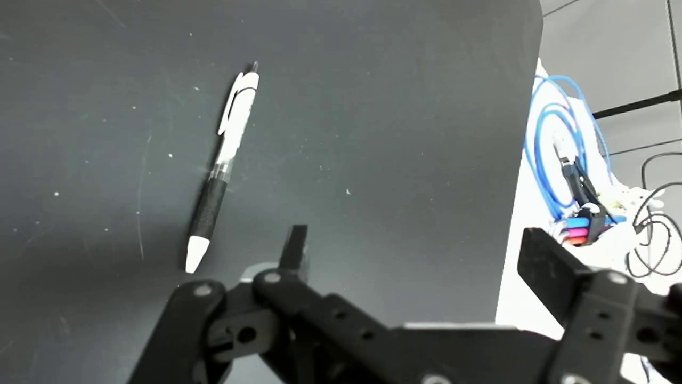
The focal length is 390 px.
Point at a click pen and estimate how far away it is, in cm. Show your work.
Position in the image: (221, 170)
Opposite edges: (186, 272), (251, 63)
Size in pixels = √((251 − 186)² + (272 − 63)²) = 219 px
Real size ≈ 14.1 cm
Distance from the camera = focal length × real size ÷ size in pixels = 390 × 14.1 ÷ 219 = 25.1 cm
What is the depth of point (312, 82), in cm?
29.3
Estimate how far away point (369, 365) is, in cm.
7.5
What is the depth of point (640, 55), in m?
1.359
